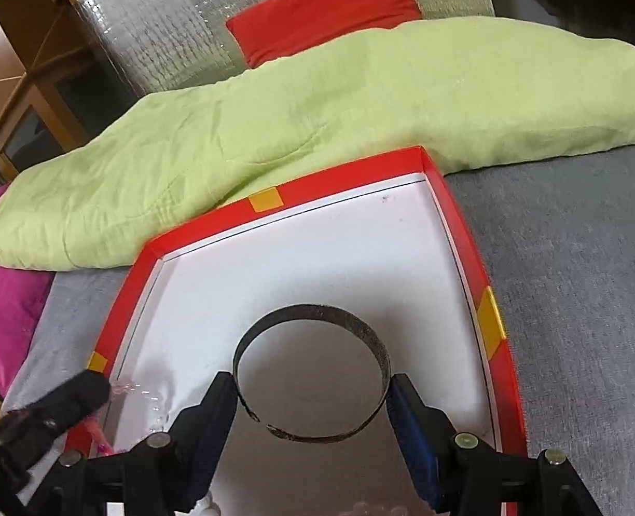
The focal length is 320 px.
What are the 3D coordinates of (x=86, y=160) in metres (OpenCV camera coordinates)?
(-0.343, -0.160, 0.374)

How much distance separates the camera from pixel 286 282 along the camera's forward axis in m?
0.204

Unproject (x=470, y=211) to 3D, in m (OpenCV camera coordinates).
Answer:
(0.103, -0.034, 0.197)

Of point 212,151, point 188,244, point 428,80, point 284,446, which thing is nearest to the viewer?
point 284,446

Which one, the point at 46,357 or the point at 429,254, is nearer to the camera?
the point at 429,254

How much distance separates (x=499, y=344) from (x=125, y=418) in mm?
232

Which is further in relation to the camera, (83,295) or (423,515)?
(83,295)

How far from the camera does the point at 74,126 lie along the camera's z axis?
619mm

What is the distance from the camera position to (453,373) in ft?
0.418

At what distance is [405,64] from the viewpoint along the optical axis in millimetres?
233

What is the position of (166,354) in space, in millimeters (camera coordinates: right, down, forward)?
(-109, 67, 202)

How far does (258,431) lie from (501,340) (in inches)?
4.70

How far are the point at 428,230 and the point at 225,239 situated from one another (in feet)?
0.546

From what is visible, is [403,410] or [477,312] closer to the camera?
[403,410]

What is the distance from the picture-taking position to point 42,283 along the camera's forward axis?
375 mm

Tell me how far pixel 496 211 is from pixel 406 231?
67 mm

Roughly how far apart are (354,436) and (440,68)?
0.869 ft

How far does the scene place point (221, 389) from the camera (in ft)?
0.316

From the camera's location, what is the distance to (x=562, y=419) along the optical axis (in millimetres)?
95

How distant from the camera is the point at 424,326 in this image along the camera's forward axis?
14.9 cm

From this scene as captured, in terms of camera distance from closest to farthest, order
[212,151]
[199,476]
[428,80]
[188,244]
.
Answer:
[199,476]
[428,80]
[212,151]
[188,244]

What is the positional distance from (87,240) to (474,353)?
0.357m

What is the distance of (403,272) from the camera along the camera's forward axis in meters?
0.175
